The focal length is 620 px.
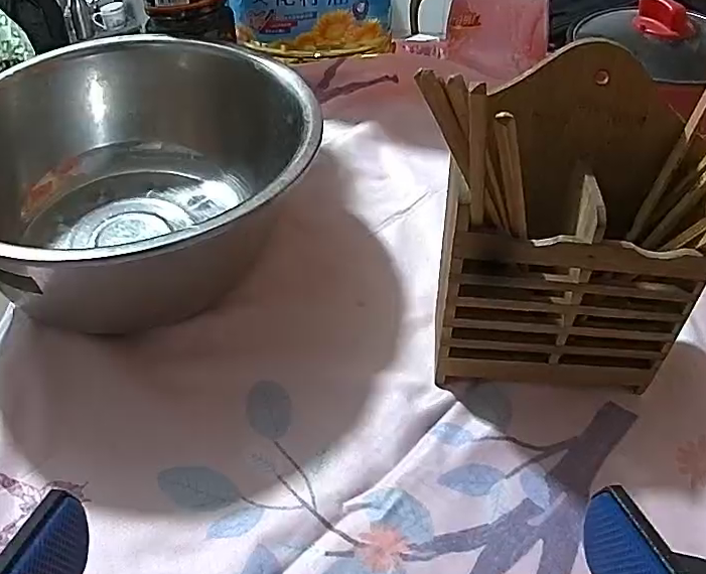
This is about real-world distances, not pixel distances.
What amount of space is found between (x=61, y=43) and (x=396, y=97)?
77.59 inches

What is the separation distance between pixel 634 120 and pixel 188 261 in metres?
0.254

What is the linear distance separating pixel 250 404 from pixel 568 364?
7.51 inches

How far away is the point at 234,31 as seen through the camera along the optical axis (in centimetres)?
51.4

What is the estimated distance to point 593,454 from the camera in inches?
13.26

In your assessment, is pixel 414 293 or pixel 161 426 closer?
pixel 161 426

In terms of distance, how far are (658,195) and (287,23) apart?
38.9 centimetres

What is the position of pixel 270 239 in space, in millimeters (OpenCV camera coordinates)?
(-62, -36, 461)

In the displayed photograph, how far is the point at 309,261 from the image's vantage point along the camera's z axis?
17.60 inches

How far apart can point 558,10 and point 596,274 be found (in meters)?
0.847

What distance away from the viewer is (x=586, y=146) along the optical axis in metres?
0.308

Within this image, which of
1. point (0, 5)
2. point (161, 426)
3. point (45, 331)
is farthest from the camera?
point (0, 5)

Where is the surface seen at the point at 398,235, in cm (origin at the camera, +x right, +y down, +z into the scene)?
(3.4, -3.9, 47.0)

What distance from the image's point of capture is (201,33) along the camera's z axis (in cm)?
48.5

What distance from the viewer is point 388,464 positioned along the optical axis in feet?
1.094

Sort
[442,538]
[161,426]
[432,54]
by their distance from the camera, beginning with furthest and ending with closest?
[432,54]
[161,426]
[442,538]

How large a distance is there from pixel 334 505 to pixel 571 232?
0.193m

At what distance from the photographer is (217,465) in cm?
33.1

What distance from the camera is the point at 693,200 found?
295 mm

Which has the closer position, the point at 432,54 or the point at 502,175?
the point at 502,175

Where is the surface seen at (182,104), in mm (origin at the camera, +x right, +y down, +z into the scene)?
(-138, -151, 480)

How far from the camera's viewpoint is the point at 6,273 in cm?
32.2
